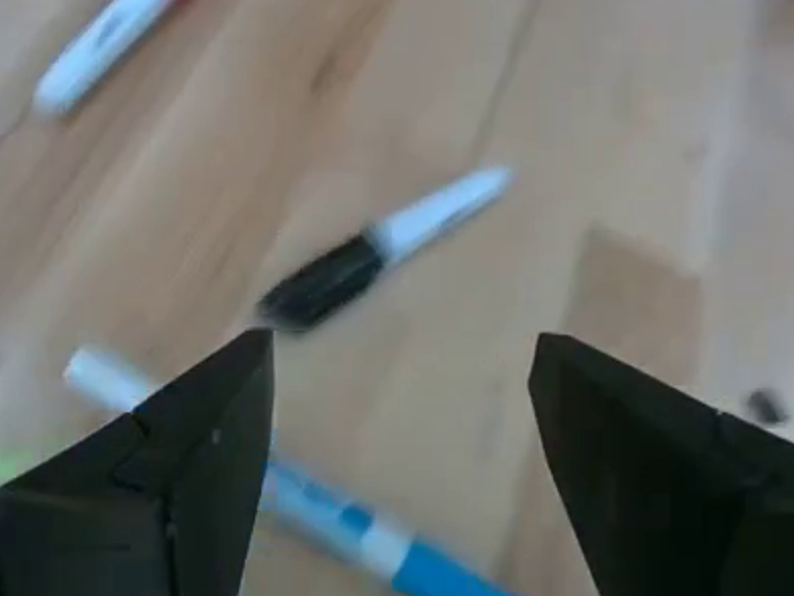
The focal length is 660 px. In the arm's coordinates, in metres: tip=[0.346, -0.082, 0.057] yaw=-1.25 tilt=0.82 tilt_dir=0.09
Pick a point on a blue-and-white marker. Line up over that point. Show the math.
Blue-and-white marker: pixel (339, 523)
Spot straight below the gripper: (325, 432)
Gap right in the image ≈ 0.002 m
Gap up in the image ≈ -0.022 m
Image right, in the arm's axes = (cos(yaw), sin(yaw)) = (cos(-1.25), sin(-1.25)) = (0.315, -0.949)
Image up, in the arm's axes = (-sin(yaw), cos(yaw)) = (0.949, 0.315)
Move = gap right × image right + gap up × image up = 0.002 × (0.315, -0.949) + (-0.022) × (0.949, 0.315) = (-0.020, -0.009) m
Goal = tip + move = (0.346, -0.082) + (-0.020, -0.009) = (0.326, -0.091) m
Length of the move = √((-0.020)² + (-0.009)²) = 0.022 m
Already lined up (within 0.02 m)? 0.022 ≥ 0.02, so no
